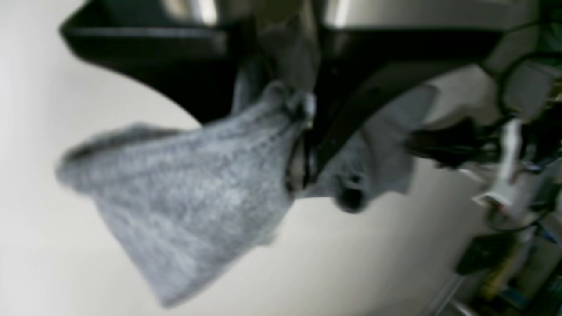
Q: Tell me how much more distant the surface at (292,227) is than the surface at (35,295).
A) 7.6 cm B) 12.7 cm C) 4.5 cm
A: B
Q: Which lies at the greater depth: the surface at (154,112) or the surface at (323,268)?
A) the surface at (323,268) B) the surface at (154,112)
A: A
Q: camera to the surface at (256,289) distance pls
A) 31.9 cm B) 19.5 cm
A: A
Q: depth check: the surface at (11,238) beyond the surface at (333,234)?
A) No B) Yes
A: A
